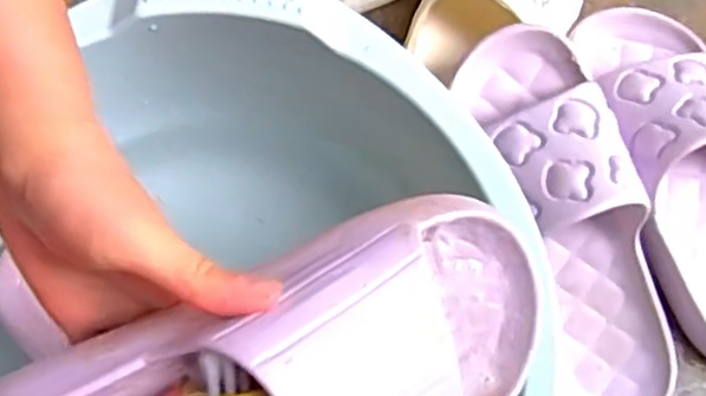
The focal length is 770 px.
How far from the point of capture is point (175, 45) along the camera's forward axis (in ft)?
1.374

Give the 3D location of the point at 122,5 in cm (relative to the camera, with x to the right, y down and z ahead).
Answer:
(-12.3, -10.2, 39.9)

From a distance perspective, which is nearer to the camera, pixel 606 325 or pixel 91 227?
pixel 91 227

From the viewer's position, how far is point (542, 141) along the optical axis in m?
0.450

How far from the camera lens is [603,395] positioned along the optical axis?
0.492 meters

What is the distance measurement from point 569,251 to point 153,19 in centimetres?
29.0

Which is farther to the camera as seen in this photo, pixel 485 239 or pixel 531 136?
pixel 531 136

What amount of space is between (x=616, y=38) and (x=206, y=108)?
0.965 feet

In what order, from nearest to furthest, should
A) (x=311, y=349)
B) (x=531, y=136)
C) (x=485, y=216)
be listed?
(x=311, y=349) < (x=485, y=216) < (x=531, y=136)

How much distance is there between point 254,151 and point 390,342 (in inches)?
9.87

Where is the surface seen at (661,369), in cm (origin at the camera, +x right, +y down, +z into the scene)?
(19.2, 10.6, 49.1)

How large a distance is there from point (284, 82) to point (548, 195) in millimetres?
164

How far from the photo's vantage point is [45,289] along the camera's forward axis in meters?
0.325

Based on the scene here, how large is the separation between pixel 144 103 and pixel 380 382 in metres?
0.266

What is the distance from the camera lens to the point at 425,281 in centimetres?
29.7

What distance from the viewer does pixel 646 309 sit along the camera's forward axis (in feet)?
1.613

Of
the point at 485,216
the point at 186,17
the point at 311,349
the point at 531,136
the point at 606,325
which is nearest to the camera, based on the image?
the point at 311,349

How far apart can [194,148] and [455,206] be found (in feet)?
0.808

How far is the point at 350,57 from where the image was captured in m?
0.402

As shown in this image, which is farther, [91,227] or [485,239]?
[485,239]

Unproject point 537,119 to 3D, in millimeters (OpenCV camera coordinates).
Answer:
(108, -46, 454)

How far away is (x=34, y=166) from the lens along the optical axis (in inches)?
11.00

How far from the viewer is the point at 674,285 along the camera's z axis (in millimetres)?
514
